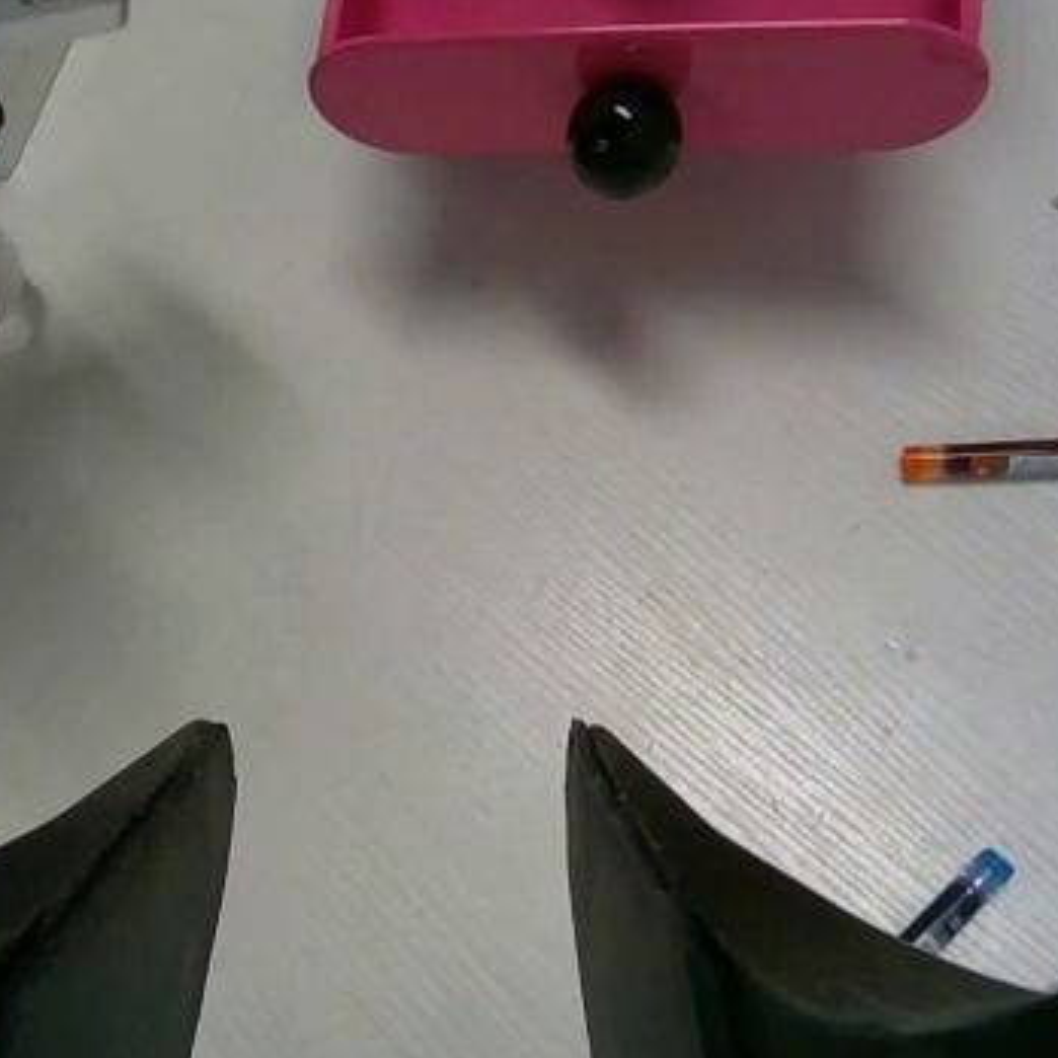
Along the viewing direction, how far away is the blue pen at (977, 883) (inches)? The depth is 12.0 inches.
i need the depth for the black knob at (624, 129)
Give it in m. Somewhere near 0.303 metres.
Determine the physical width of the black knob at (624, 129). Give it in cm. 2.8 centimetres
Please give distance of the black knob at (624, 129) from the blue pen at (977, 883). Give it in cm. Straight line: 21.3 centimetres.
